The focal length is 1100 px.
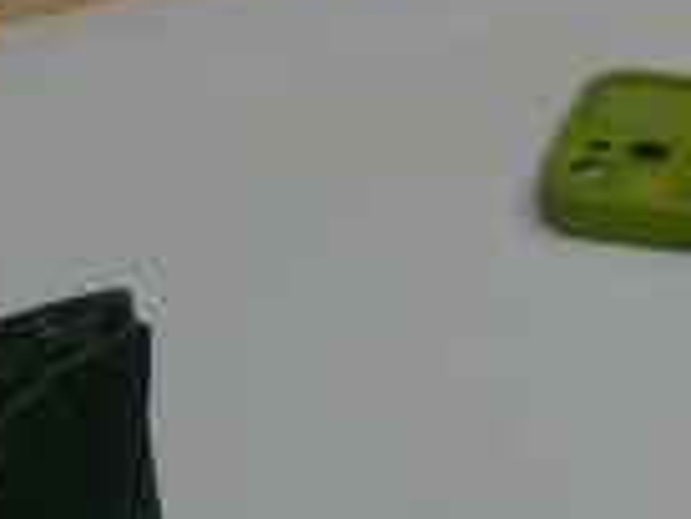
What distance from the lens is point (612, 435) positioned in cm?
22.9

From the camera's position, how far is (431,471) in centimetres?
22.9

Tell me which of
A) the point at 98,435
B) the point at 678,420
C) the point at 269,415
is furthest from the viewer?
the point at 269,415

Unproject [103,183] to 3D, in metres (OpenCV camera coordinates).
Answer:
(-0.066, -0.021, 0.338)

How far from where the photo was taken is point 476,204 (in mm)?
305

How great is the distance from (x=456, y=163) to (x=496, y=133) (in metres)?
0.021

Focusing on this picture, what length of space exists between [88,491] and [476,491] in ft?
0.503

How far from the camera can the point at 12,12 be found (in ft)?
1.636

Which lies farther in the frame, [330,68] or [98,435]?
[330,68]

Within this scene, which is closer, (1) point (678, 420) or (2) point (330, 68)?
(1) point (678, 420)

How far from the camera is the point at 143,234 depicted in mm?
315

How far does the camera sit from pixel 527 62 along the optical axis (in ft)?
1.211

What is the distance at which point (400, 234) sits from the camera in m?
0.298

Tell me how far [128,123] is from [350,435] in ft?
0.535

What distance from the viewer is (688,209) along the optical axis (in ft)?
0.892

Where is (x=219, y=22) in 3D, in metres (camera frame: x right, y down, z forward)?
(-0.043, -0.086, 0.421)

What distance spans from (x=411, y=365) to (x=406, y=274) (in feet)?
0.115

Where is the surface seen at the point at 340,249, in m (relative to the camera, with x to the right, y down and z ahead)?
(0.000, -0.003, 0.297)

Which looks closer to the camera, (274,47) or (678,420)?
(678,420)

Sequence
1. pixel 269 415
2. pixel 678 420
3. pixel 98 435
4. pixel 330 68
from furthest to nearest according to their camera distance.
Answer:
pixel 330 68, pixel 269 415, pixel 678 420, pixel 98 435

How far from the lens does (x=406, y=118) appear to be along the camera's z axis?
0.349 metres

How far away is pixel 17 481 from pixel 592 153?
24.4 centimetres

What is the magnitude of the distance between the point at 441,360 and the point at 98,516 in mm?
180
